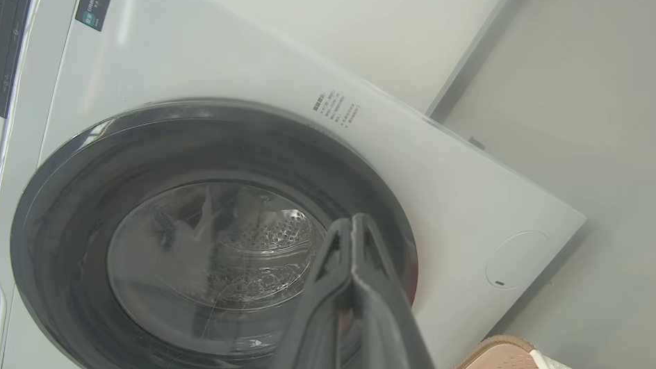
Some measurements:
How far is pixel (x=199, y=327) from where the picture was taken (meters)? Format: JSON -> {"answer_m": 0.476}
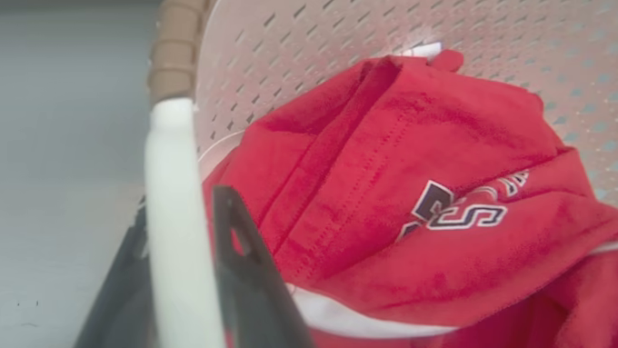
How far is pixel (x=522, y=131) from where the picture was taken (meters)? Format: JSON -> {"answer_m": 0.213}
